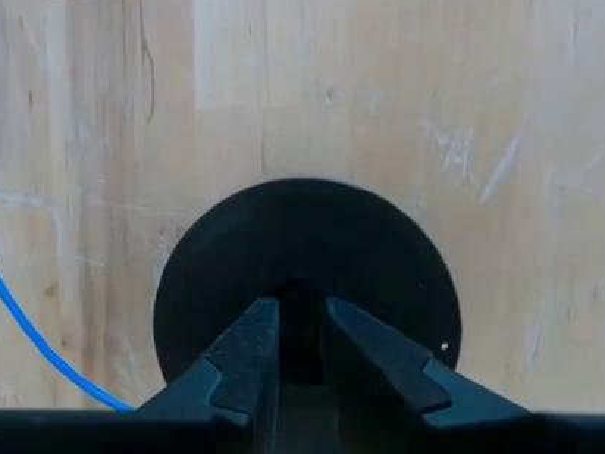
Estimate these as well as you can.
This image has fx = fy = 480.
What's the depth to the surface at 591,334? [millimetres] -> Estimated at 143 mm.
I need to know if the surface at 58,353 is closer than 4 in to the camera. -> Nope.
